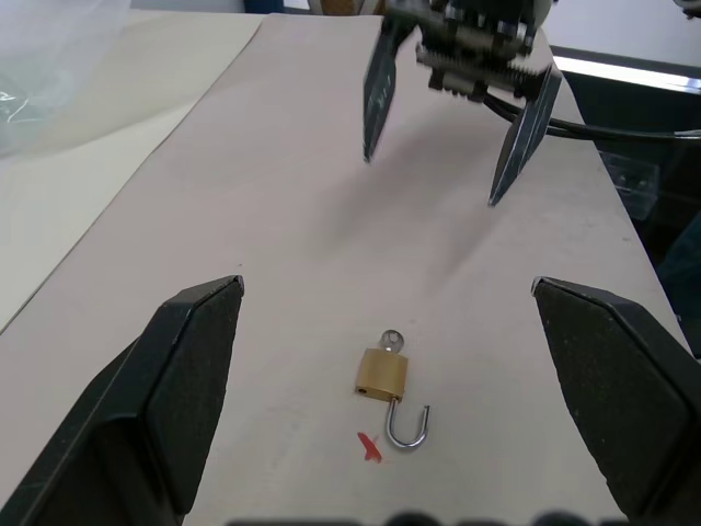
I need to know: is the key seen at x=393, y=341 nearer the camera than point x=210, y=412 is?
no
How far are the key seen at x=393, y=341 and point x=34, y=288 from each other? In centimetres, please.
around 22 cm
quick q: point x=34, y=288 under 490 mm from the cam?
yes
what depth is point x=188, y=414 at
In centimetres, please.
around 7 cm
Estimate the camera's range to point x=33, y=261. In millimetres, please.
around 281 mm
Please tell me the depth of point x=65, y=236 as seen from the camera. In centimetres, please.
around 30 cm
